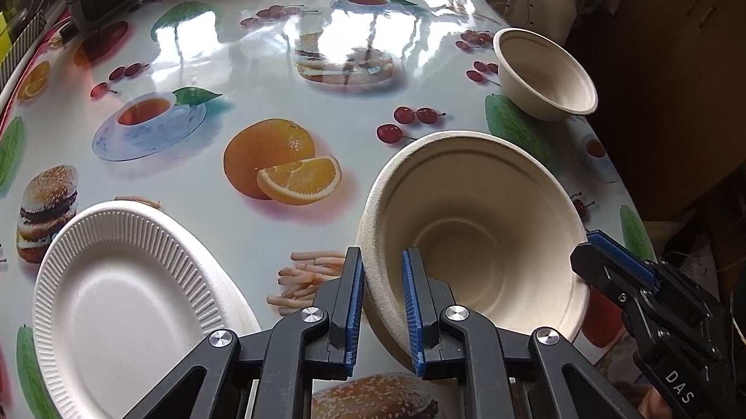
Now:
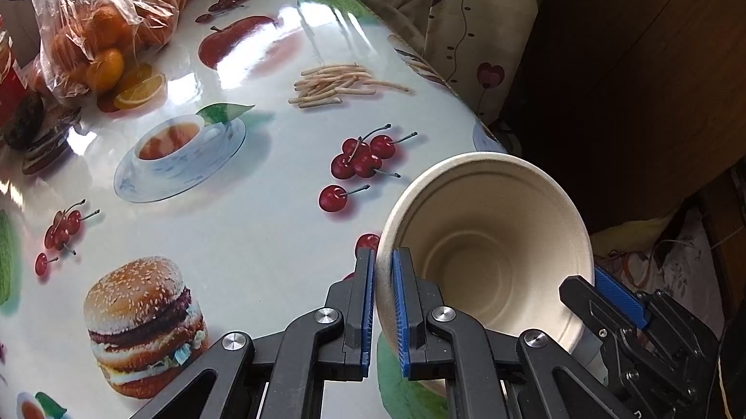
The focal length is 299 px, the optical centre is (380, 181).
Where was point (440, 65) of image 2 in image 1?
hidden
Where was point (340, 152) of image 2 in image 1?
[464, 32]
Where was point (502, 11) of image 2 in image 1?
[552, 11]
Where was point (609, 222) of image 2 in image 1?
hidden
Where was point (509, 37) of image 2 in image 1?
[556, 30]
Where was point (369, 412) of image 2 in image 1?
[480, 128]
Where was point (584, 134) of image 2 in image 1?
[611, 139]
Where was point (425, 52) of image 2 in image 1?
hidden
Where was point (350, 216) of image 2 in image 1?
[470, 53]
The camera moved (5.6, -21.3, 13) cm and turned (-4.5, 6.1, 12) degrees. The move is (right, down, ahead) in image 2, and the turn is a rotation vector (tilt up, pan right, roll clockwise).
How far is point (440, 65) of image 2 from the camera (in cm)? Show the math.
Match in image 1: hidden, so can't triangulate
Estimated depth ≈ 38.9 cm
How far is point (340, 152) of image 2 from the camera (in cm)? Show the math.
Match in image 1: (464, 32)
Lens distortion: too large to triangulate
Estimated depth ≈ 20.2 cm
